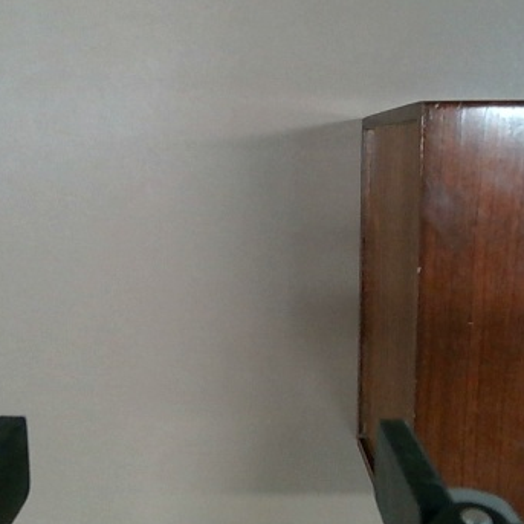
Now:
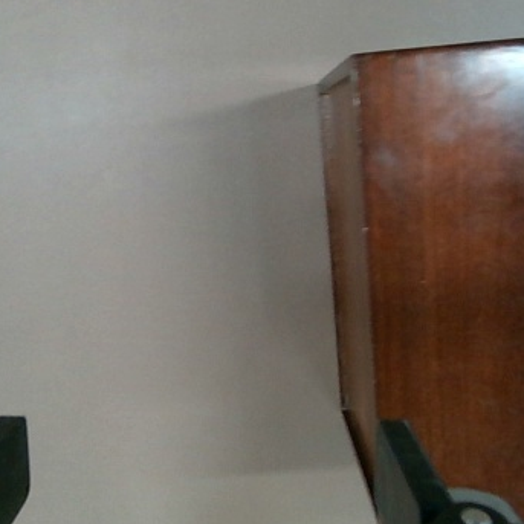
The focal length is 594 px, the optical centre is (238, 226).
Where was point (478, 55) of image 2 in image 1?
out of view
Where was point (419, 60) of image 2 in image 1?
[484, 112]
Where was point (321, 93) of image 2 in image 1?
[366, 128]
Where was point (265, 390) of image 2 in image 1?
[284, 412]
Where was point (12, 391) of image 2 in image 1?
[34, 394]
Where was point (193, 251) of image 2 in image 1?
[226, 270]
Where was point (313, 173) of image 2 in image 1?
[351, 204]
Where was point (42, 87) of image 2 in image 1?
[93, 98]
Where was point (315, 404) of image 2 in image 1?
[332, 429]
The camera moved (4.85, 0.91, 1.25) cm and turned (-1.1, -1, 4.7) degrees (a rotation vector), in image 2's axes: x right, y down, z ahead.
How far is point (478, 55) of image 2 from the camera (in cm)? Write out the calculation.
Match in image 1: out of view, so can't triangulate
Depth by eye ~ 37.0 cm
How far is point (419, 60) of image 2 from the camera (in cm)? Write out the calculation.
Match in image 1: (484, 112)
Lens distortion: small
Corrected for the turn = (484, 112) rotated by (1.1, 1, -4.7) degrees = (487, 79)
Disparity in x = 487 - 419 = 68 px
Pixels from centre = 487 - 238 = 249 px
Depth = (focal length * move right - pixels from centre * move ahead) / disparity = (594 * 4.85 - 249 * 1.25) / 68 = (2880.9 - 311.25) / 68 = 2569.65 / 68 = 37.8 cm
